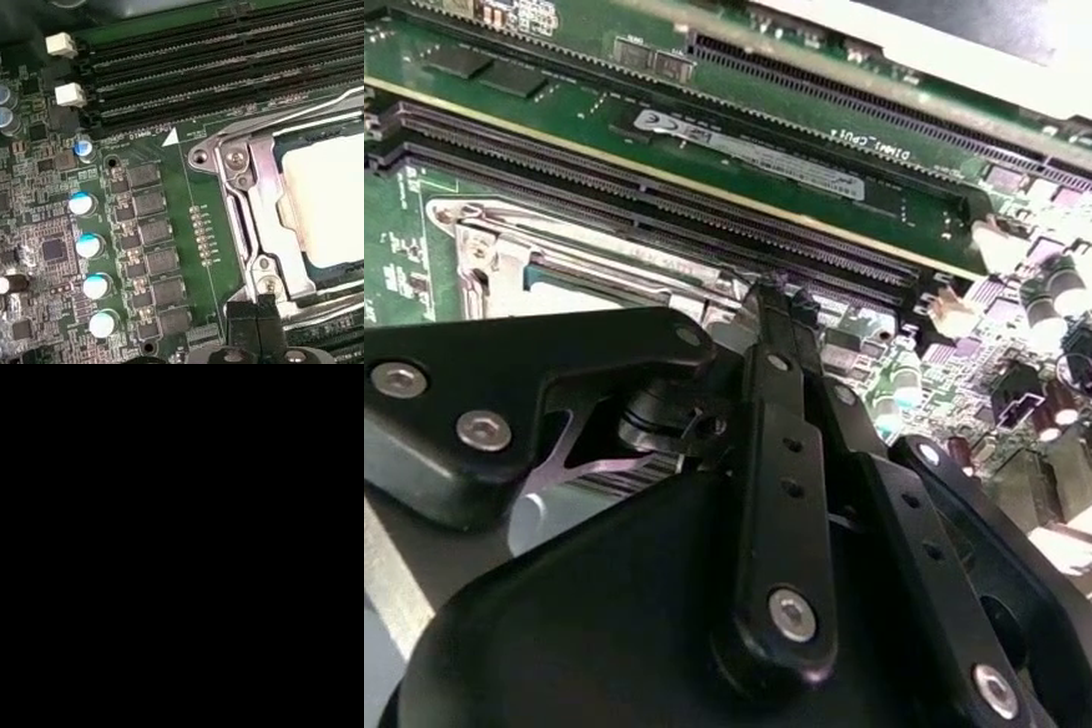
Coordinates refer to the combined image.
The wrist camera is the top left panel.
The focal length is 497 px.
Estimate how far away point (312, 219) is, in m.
0.174
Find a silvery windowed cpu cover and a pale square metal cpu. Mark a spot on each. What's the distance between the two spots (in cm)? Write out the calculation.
Silvery windowed cpu cover: pixel (257, 185), depth ≈ 17.8 cm
Pale square metal cpu: pixel (351, 198), depth ≈ 17.6 cm
Gap across the image ≈ 3.3 cm
Depth gap = 17.8 − 17.6 = 0.2 cm
Straight-line distance = √(gap across the image² + depth gap²) = √(3.3² + 0.2²) = 3.3 cm
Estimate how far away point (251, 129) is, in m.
0.186
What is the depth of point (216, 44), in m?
0.195
